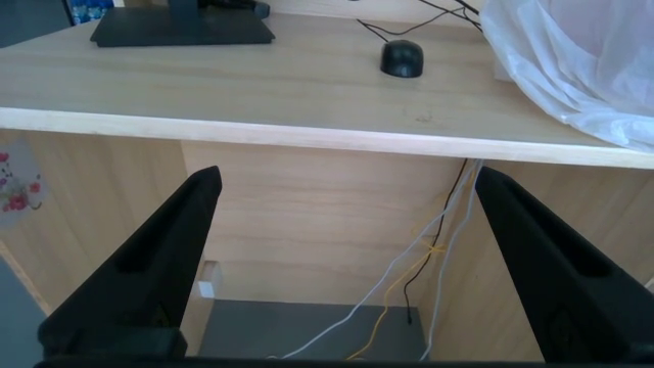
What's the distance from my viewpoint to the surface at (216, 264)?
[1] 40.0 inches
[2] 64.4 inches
1
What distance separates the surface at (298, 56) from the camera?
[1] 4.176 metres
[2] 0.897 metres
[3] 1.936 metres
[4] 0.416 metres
4
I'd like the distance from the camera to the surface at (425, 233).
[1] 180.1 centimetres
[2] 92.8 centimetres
2
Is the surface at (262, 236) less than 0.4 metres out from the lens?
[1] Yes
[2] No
2
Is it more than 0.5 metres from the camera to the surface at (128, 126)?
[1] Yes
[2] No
2
